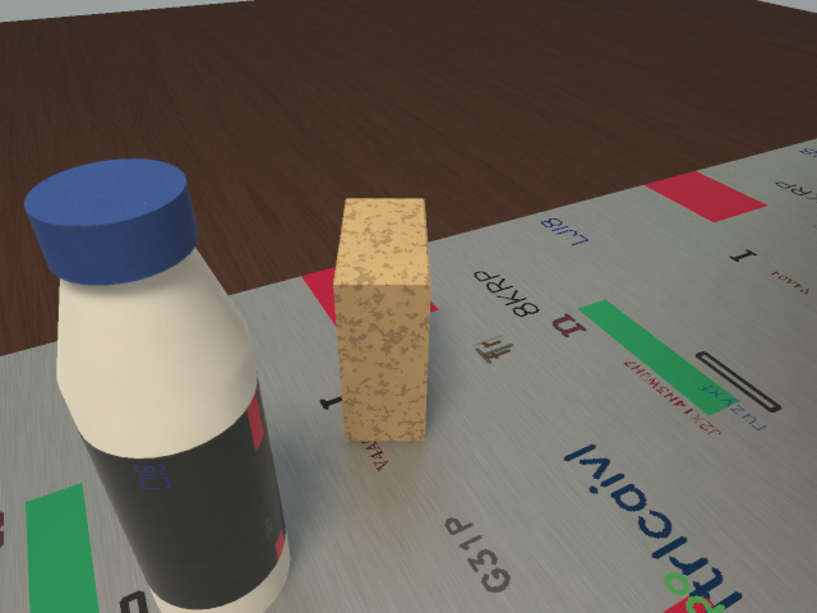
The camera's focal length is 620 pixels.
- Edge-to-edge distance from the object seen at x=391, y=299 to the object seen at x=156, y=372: 4.3 centimeters
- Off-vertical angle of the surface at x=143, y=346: 18°
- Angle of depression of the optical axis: 37°
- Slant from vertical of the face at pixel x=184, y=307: 18°
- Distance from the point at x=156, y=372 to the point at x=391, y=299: 9.2 centimeters
